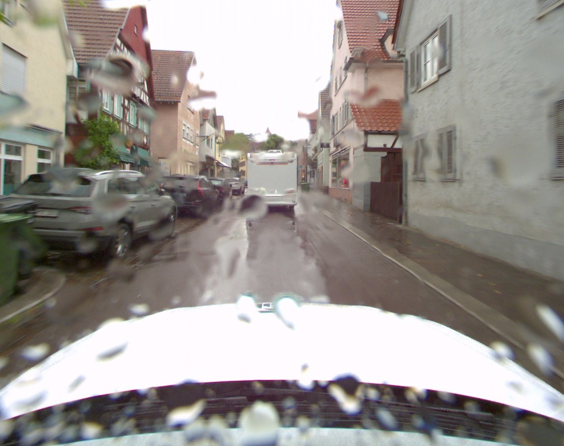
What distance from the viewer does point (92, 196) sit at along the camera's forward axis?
17.1 ft

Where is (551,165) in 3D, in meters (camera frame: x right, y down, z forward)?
(3.93, -0.85, 5.06)

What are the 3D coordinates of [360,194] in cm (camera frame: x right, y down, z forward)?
(360, -136, 1581)

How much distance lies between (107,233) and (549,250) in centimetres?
685

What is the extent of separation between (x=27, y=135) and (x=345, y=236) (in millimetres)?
10434

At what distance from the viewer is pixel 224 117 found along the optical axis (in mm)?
47509

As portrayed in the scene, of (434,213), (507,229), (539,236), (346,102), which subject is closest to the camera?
(539,236)

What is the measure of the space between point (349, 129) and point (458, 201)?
500 inches

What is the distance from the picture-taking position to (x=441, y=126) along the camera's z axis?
26.4 ft

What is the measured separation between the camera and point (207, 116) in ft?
117

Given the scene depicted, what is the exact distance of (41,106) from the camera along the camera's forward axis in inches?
431

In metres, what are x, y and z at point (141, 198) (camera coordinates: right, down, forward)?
(-2.93, -0.50, 6.83)

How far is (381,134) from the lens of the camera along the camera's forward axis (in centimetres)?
1486

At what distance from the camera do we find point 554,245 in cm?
515

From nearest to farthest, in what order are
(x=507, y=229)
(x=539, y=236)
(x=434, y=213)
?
(x=539, y=236) → (x=507, y=229) → (x=434, y=213)

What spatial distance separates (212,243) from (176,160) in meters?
20.5

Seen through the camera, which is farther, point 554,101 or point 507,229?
point 507,229

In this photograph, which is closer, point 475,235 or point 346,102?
point 475,235

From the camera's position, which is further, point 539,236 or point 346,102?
point 346,102

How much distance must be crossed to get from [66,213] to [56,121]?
9.21 m

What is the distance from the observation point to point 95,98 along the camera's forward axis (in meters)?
13.4

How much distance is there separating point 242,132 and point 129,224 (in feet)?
107

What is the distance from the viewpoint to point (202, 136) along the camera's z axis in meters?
32.6
